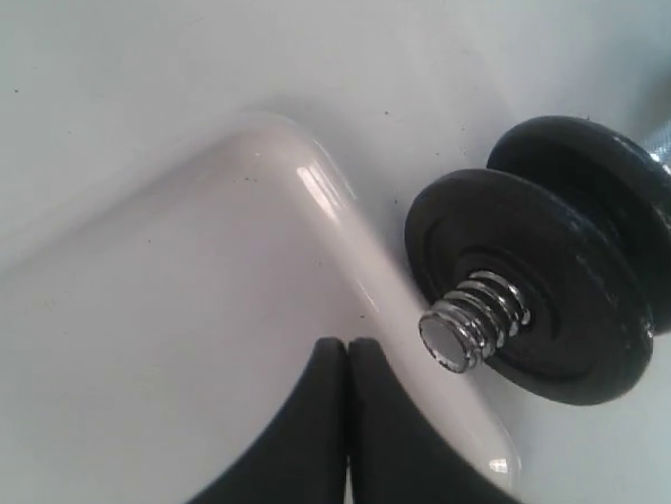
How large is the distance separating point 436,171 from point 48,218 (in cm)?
16.0

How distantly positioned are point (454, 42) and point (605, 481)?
0.737ft

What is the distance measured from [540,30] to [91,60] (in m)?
0.216

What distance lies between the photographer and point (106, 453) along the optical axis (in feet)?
0.630

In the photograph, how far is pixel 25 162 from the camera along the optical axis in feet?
0.627

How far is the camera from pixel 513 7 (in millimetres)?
278

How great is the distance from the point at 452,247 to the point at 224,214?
87 mm

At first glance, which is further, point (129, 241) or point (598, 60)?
point (598, 60)

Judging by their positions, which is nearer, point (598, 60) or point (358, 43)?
point (358, 43)

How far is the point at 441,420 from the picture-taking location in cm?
24.5

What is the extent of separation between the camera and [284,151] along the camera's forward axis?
222 millimetres

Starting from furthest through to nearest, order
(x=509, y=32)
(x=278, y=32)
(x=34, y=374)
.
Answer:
(x=509, y=32) → (x=278, y=32) → (x=34, y=374)

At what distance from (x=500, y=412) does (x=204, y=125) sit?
0.180 meters

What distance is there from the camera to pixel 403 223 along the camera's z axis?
24.7 centimetres

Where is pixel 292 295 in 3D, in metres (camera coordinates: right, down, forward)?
(-0.017, 0.017, 0.223)

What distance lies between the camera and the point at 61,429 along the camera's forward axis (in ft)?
0.615

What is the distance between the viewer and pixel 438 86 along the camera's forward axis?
0.855 feet

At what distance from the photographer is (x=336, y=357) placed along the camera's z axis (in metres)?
0.105

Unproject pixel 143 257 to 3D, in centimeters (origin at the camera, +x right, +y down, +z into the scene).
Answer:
(-6.9, 0.2, 20.1)

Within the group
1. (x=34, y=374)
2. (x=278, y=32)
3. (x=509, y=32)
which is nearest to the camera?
(x=34, y=374)

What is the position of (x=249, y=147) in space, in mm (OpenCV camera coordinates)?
(-34, -41, 218)

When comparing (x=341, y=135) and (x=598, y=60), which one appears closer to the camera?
(x=341, y=135)

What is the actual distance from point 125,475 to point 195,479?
0.024 metres
